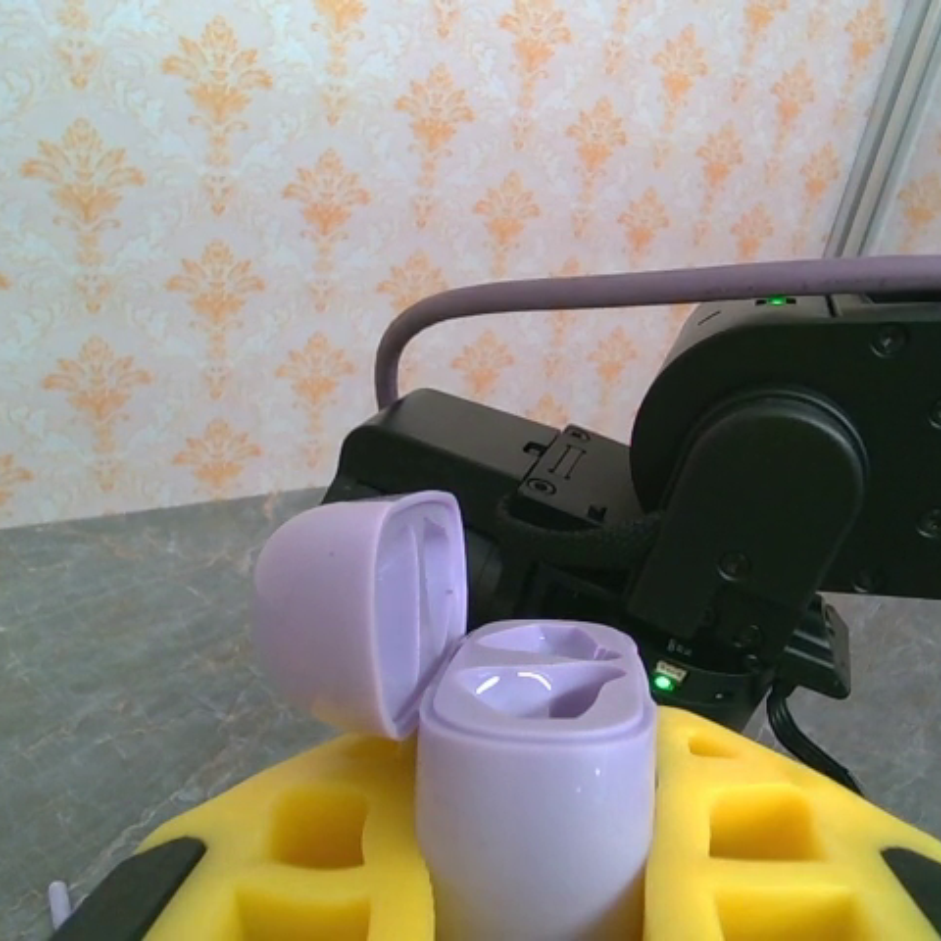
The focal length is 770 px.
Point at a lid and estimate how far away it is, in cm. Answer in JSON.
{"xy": [357, 587], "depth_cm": 6.3}
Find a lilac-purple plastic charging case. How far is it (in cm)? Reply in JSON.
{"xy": [549, 802], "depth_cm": 5.7}
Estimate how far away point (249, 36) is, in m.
0.45
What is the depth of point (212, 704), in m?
0.40
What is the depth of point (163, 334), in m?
0.49
